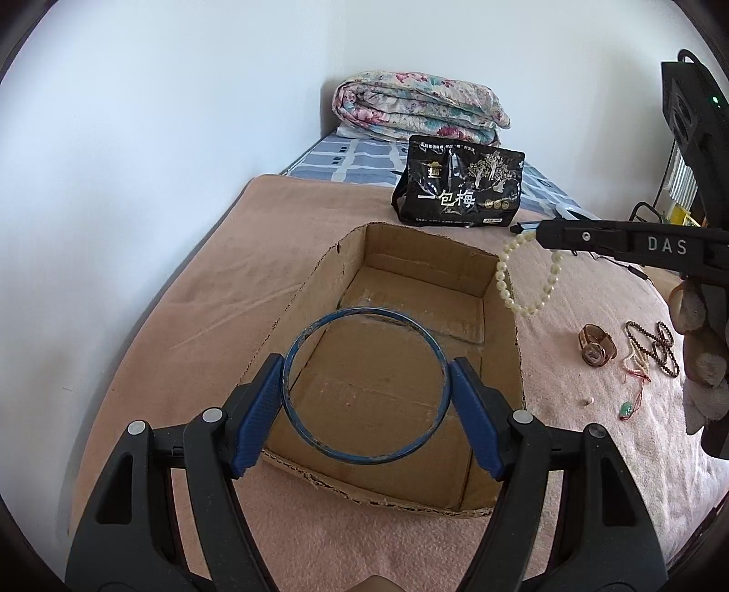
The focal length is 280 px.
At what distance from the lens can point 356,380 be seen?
8.96 inches

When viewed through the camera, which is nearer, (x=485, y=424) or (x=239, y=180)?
(x=485, y=424)

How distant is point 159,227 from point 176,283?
0.249 feet

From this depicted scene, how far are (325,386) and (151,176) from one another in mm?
307

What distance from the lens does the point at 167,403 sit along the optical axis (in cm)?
18.7

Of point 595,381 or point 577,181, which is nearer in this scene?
point 595,381

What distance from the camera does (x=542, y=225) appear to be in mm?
149

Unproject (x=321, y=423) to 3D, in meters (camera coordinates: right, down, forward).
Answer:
(-0.033, 0.104, 0.194)

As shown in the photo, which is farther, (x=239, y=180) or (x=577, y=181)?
(x=577, y=181)

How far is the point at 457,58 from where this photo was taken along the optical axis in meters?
1.085

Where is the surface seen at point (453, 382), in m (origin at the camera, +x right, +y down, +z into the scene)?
(0.034, 0.037, 0.102)

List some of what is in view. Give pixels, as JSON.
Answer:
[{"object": "blue bangle", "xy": [365, 385]}, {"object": "cream bead bracelet", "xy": [529, 278]}]

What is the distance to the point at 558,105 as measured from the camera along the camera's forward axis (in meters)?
1.141

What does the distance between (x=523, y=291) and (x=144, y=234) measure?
491mm

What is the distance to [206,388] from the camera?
8.11 inches

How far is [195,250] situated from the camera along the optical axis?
368 mm

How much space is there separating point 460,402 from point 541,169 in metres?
1.920

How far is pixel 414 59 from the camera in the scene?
44.22 inches
